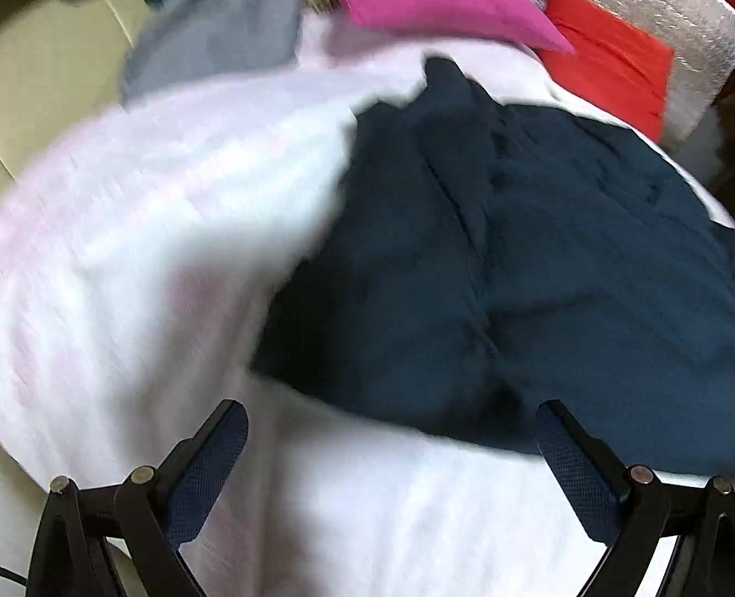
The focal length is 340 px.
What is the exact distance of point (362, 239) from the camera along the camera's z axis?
15.5cm

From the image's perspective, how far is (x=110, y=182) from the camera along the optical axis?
22.5 cm

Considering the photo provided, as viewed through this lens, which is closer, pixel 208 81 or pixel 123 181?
pixel 123 181

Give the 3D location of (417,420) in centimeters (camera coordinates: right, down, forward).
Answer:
(2.0, 5.0, 13.2)

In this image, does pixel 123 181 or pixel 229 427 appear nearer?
pixel 229 427

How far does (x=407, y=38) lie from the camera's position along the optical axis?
1.327 ft

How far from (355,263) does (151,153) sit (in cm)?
25.4

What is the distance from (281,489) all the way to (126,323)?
0.13 meters

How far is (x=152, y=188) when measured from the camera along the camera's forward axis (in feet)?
0.72

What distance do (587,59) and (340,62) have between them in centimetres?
60.8

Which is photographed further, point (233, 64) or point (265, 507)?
point (233, 64)

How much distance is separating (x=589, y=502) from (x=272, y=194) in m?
0.24

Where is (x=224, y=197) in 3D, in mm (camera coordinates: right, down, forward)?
(-102, -71, 218)

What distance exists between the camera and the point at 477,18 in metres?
0.34

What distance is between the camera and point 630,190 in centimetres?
20.7

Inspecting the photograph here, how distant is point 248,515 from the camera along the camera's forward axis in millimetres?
127

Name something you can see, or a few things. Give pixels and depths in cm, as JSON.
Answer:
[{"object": "navy garment", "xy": [544, 280], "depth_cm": 15.0}]

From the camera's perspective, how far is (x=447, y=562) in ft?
0.41
